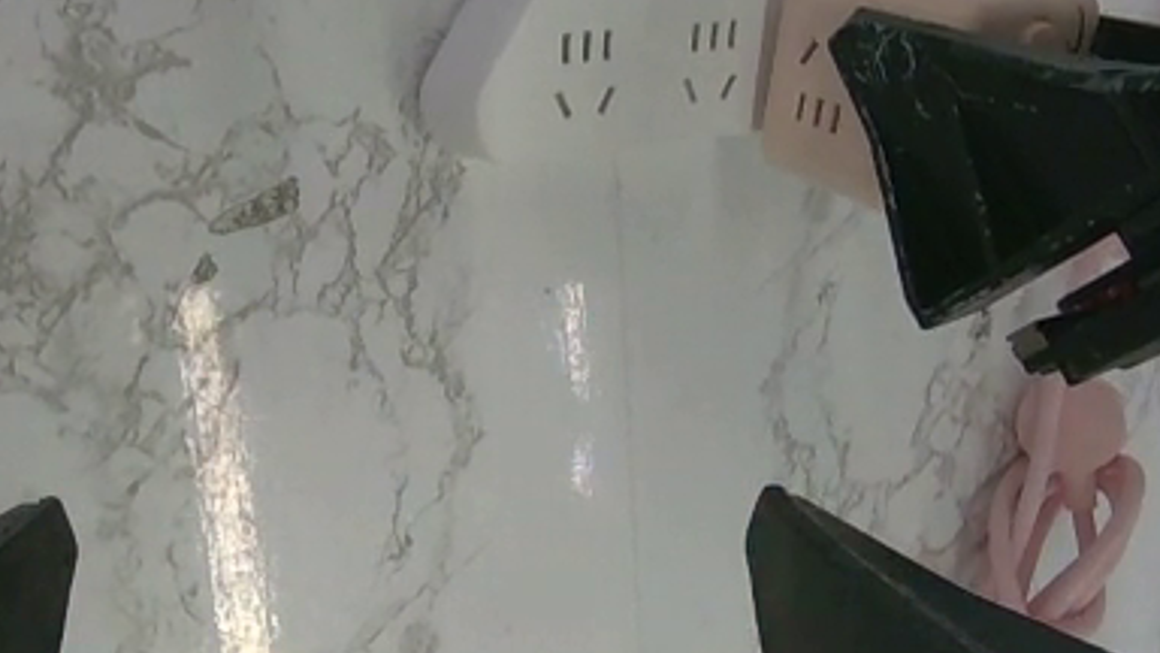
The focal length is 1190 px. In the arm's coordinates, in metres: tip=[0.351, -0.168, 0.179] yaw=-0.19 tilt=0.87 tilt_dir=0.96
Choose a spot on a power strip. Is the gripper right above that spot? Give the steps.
Power strip: pixel (620, 13)
Where the gripper would land: (124, 394)
Error right in the picture ≈ 0.121 m
Error up in the picture ≈ 0.096 m
Picture right, in the arm's axes = (cos(yaw), sin(yaw)) = (cos(-0.19), sin(-0.19)) = (0.982, -0.189)
Picture up, in the arm's axes = (-sin(yaw), cos(yaw)) = (0.189, 0.982)
Move = error right · picture right + error up · picture up = 0.121 · (0.982, -0.189) + 0.096 · (0.189, 0.982) = (0.137, 0.071) m
Target = tip + move = (0.351, -0.168) + (0.137, 0.071) = (0.488, -0.097) m
Length of the move = √(0.137² + 0.071²) = 0.154 m
Lined up (within 0.02 m)? 0.154 ≥ 0.02, so no
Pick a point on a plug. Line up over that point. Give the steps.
Plug: pixel (814, 137)
Where the gripper would land: (124, 394)
Error right in the picture ≈ 0.169 m
Error up in the picture ≈ 0.064 m
Picture right, in the arm's axes = (cos(yaw), sin(yaw)) = (cos(-0.19), sin(-0.19)) = (0.982, -0.189)
Picture up, in the arm's axes = (-sin(yaw), cos(yaw)) = (0.189, 0.982)
Move = error right · picture right + error up · picture up = 0.169 · (0.982, -0.189) + 0.064 · (0.189, 0.982) = (0.178, 0.031) m
Target = tip + move = (0.351, -0.168) + (0.178, 0.031) = (0.529, -0.137) m
Length of the move = √(0.178² + 0.031²) = 0.181 m
Lined up already (within 0.02 m)? 0.181 ≥ 0.02, so no
